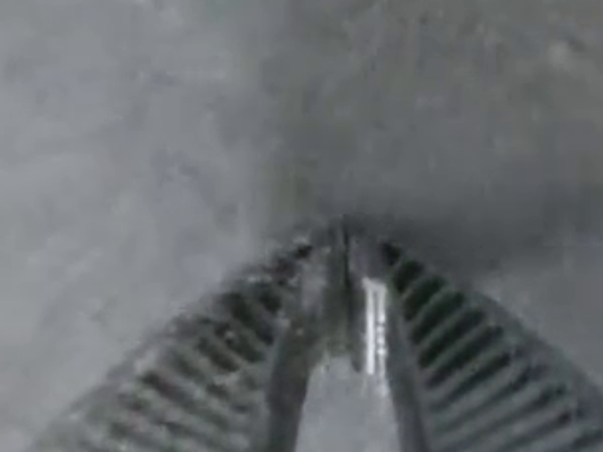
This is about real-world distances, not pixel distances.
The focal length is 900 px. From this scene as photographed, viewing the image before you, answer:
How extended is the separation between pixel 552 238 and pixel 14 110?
0.070 m

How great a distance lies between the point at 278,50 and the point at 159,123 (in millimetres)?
18

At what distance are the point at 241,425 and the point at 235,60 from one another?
43 millimetres

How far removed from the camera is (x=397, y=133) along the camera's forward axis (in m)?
0.111

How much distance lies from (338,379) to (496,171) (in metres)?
0.038

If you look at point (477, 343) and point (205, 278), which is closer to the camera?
point (477, 343)

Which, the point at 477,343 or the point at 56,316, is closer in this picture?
the point at 477,343

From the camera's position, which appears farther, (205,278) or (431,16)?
(205,278)

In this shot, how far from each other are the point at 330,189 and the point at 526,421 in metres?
0.039

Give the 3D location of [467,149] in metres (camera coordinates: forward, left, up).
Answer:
(0.110, -0.021, 0.009)

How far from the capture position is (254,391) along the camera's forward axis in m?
0.097

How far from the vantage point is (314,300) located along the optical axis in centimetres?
11.2

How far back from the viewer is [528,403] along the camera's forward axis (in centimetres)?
9.4

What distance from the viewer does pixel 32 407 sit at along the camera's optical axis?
13.8 cm

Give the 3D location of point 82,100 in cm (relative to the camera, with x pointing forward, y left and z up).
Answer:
(11.5, 2.7, 1.6)

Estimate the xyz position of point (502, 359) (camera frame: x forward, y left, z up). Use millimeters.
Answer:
(100, -22, -15)

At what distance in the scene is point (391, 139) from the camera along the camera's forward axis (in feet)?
0.365

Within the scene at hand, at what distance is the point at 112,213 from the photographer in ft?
0.399

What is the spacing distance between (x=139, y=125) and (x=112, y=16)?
14mm

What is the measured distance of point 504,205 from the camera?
0.371 feet

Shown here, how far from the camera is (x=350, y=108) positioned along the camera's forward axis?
11.0 centimetres
